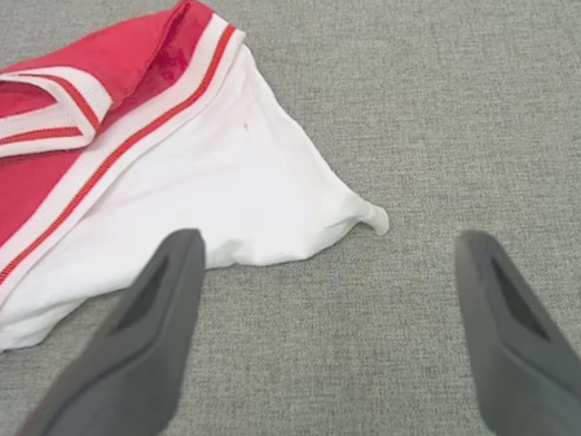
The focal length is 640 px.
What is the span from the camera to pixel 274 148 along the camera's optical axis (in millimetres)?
225

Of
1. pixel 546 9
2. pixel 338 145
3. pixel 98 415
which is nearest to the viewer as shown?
pixel 98 415

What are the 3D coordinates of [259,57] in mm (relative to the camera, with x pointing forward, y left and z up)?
(269, 13, 68)

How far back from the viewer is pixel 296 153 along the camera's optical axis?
222mm

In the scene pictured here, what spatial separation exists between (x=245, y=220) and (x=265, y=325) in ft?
0.115

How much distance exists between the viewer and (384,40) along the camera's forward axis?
26.6cm

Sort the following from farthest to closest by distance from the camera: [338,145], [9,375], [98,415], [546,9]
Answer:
[546,9]
[338,145]
[9,375]
[98,415]

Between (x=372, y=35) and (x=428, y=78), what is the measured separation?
0.112 feet

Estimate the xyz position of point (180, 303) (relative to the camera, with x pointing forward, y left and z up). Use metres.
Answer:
(0.092, 0.015, -0.012)

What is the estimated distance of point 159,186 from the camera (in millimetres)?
228

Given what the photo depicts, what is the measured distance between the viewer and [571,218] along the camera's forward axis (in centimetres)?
21.5

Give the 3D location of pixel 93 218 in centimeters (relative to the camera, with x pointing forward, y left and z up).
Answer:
(22.2, 6.7, 0.0)

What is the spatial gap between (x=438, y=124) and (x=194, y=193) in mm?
95

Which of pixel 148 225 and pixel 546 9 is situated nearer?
pixel 148 225

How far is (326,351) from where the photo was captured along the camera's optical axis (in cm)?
20.4

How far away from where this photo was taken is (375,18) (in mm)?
275

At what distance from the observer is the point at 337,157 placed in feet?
0.782

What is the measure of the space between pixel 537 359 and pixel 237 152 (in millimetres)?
164

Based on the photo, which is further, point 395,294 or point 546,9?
point 546,9

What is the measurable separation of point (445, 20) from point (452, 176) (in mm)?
83

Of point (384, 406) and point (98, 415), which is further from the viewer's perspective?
point (384, 406)

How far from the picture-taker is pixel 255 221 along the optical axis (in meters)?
0.215

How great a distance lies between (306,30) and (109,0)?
0.324 feet
